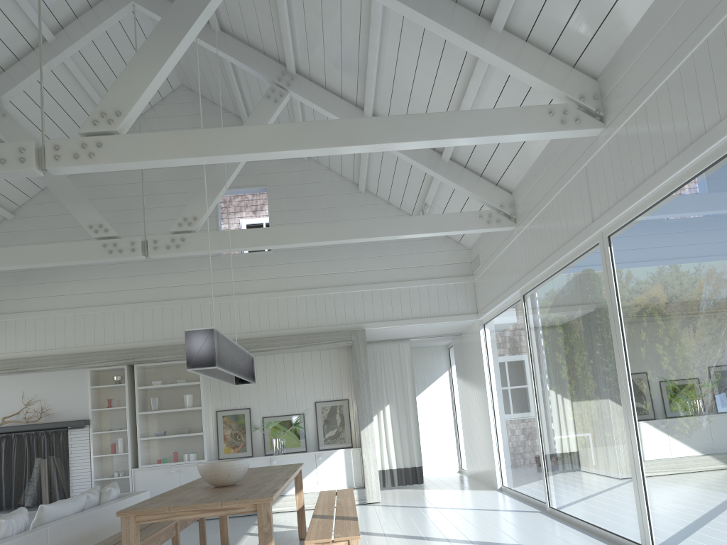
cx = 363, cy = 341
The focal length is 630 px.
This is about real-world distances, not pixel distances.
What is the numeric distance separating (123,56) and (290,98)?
8.51ft

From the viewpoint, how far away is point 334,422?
9.07 meters

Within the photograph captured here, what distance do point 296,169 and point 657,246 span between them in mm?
6234

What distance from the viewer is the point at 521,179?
651 centimetres

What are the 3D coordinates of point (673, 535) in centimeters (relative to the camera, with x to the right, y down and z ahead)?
(204, 128, 412)

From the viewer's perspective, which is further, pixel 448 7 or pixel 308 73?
pixel 308 73

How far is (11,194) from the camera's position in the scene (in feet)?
28.4

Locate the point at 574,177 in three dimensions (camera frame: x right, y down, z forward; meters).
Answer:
(1.74, -1.35, 5.15)

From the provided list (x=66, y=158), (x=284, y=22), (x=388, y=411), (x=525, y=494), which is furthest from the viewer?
(x=388, y=411)

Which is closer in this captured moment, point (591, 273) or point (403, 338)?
point (591, 273)

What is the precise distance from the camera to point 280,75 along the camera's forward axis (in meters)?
6.94

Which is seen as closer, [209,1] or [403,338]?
[209,1]

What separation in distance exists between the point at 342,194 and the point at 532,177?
363cm

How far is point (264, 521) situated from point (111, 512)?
2905mm

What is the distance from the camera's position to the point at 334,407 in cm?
912

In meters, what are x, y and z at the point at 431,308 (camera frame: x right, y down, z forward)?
(0.98, -0.47, 9.01)

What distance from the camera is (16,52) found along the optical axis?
22.4 ft

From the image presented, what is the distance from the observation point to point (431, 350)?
12.1 m

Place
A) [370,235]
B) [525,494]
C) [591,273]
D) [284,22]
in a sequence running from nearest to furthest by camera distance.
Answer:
[591,273] < [284,22] < [370,235] < [525,494]

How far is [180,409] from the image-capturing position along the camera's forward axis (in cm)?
876

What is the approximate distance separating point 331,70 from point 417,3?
2.13 meters

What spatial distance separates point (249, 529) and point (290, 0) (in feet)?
18.5

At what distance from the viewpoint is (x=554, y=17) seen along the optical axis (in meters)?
4.27
